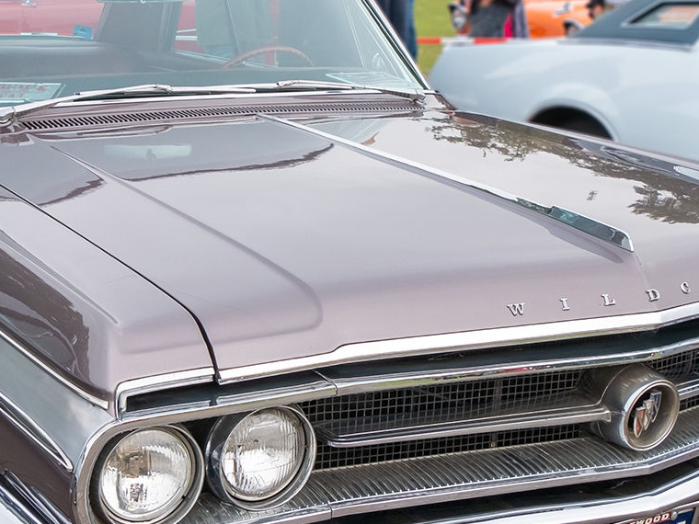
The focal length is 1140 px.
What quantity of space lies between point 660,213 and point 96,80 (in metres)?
1.62

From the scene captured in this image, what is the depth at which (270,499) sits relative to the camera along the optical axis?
79.2 inches

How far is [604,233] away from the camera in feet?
7.91

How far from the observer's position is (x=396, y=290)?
209 cm

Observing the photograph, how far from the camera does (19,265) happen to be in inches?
83.2

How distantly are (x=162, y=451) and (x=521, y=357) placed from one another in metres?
0.71

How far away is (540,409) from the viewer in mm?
2291

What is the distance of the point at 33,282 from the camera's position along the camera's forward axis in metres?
2.05

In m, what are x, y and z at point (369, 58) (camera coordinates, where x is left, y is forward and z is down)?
(-0.07, 3.82, -0.68)

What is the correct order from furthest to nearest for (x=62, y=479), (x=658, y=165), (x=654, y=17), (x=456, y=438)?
(x=654, y=17) → (x=658, y=165) → (x=456, y=438) → (x=62, y=479)

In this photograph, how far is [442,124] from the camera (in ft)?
11.4

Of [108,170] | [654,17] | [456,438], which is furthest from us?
[654,17]

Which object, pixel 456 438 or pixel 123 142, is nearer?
pixel 456 438

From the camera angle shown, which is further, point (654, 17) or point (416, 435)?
point (654, 17)

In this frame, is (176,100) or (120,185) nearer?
(120,185)

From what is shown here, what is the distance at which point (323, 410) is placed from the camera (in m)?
2.10

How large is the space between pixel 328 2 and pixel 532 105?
2.38 metres

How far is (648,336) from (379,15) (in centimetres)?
197

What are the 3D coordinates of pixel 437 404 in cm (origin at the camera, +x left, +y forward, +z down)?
(-17, 221, 27)

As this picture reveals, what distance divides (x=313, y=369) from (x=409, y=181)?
2.83ft

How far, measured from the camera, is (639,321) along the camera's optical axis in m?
2.24

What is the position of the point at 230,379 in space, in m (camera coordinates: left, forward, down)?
(0.20, 1.87, 0.19)

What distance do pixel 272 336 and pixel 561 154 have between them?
5.16ft
